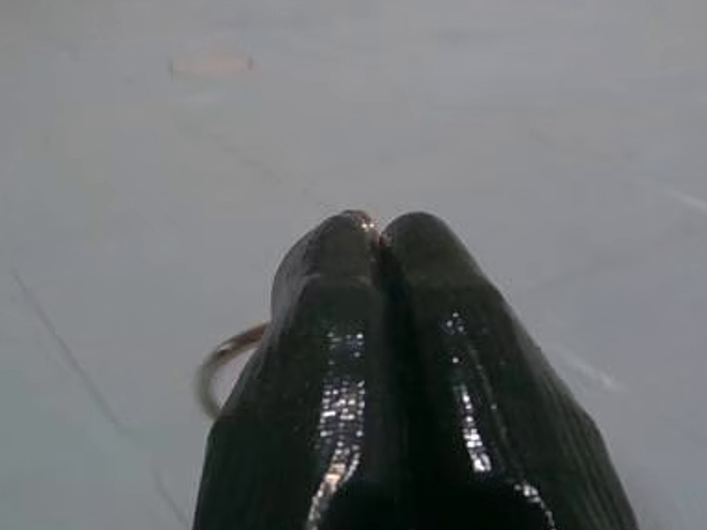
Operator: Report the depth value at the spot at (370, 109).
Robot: about 34.9 centimeters
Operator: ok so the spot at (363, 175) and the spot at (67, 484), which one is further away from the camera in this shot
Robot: the spot at (363, 175)
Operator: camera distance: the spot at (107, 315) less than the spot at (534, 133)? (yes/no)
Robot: yes
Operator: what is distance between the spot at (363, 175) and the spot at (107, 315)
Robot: about 11.9 centimeters
